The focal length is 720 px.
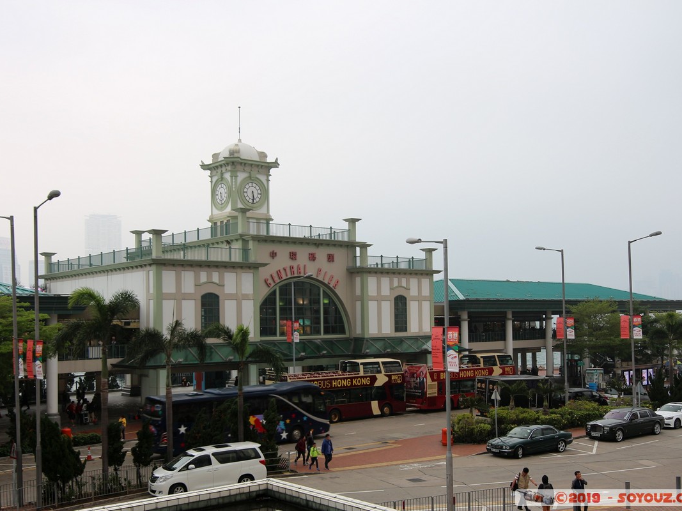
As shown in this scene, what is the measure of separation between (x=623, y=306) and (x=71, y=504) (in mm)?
67854

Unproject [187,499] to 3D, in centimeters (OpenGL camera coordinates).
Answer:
(-398, -633, -1873)

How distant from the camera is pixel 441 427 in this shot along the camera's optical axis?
42045 millimetres

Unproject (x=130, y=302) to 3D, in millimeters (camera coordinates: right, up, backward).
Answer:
(-8784, -1963, -30102)

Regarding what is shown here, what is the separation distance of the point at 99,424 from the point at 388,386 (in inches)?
702

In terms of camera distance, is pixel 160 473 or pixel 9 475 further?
pixel 9 475

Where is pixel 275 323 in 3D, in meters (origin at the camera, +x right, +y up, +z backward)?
(-4.78, -4.94, -52.49)

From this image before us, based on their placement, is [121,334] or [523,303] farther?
[523,303]

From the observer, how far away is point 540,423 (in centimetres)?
3746

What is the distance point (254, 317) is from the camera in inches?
1983

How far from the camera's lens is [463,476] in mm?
28305

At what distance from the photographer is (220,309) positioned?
160ft

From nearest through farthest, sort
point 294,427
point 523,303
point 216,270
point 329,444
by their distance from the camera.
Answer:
point 329,444, point 294,427, point 216,270, point 523,303

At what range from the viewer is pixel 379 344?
56560mm

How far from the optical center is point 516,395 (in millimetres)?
46231

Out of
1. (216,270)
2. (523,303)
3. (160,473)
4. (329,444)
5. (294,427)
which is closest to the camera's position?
(160,473)

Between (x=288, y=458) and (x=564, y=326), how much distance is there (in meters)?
22.3

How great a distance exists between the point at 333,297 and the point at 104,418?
2979 centimetres

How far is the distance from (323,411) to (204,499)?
1994 centimetres

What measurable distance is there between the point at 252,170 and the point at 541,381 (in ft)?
89.6

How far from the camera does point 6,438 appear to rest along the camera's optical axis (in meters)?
38.4

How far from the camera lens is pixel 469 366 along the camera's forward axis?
50506mm

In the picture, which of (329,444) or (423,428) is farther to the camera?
(423,428)
